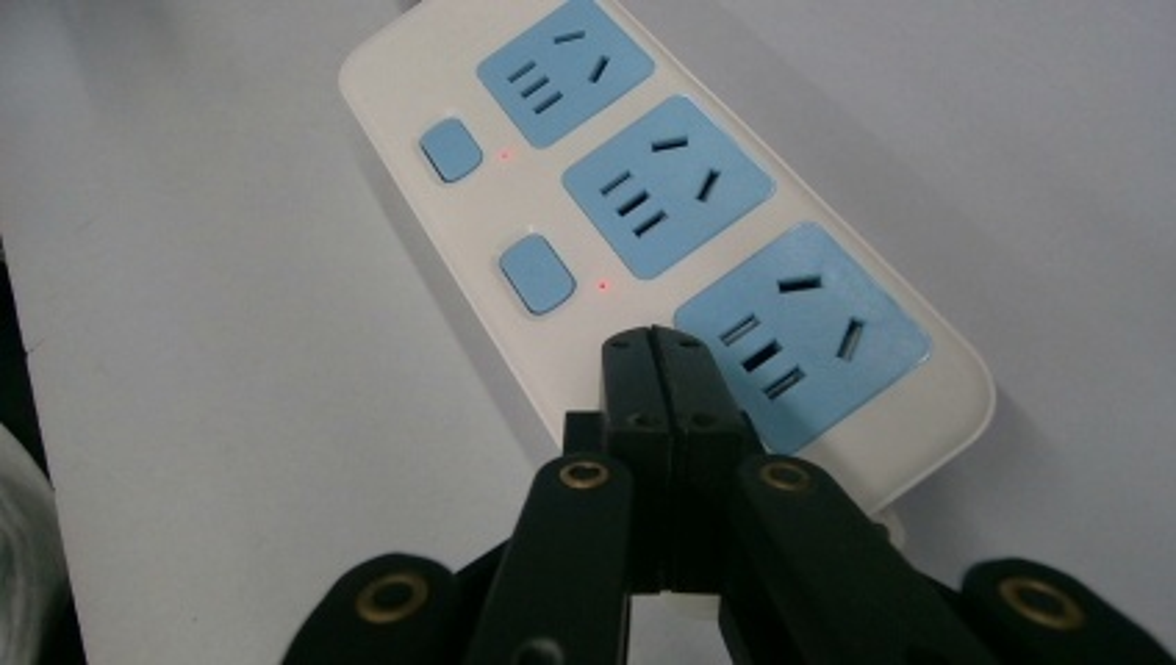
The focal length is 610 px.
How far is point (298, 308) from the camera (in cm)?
17.5
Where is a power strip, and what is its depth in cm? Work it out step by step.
Location: (614, 214)
Opposite edges: (522, 386), (764, 145)
Span in the image = sqrt((764 - 522)^2 + (386 - 145)^2) = 342 px
True span: about 7.0 cm
Distance = focal length * true span / span in the image = 610 * 7.0 / 342 = 12.5 cm
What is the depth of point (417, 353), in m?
0.161
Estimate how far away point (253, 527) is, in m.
0.155
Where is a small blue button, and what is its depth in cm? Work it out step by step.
Location: (536, 272)
Opposite edges: (517, 288), (558, 260)
Span in the image = sqrt((558 - 517)^2 + (288 - 260)^2) = 50 px
True span: about 1.1 cm
Distance = focal length * true span / span in the image = 610 * 1.1 / 50 = 13.4 cm
